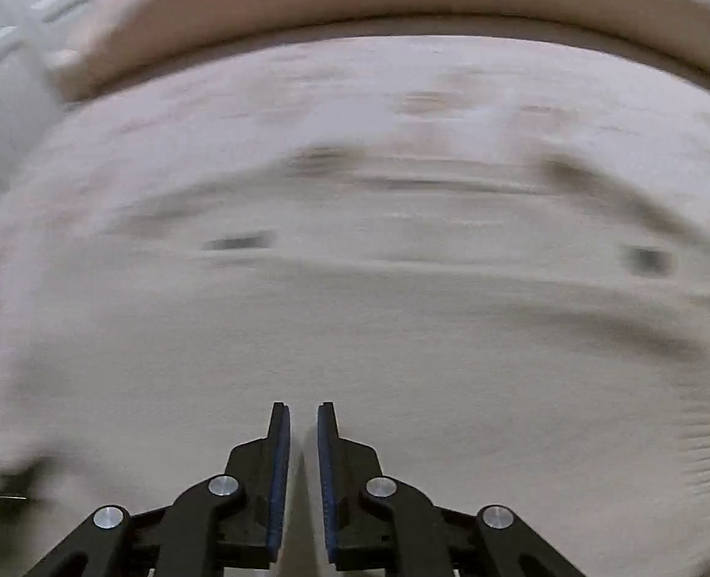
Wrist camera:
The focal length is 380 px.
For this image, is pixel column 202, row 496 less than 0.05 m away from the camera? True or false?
False
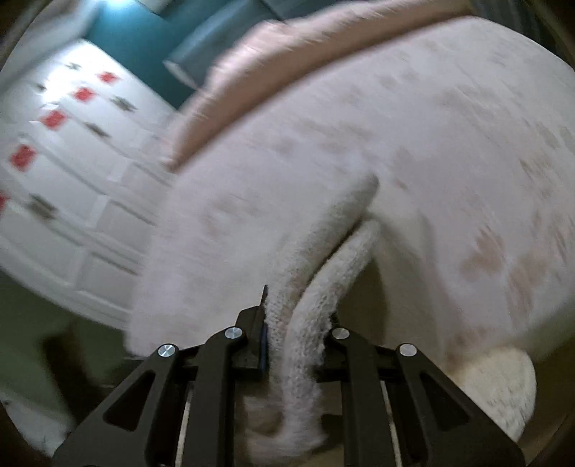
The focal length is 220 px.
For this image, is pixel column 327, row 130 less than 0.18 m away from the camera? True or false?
False
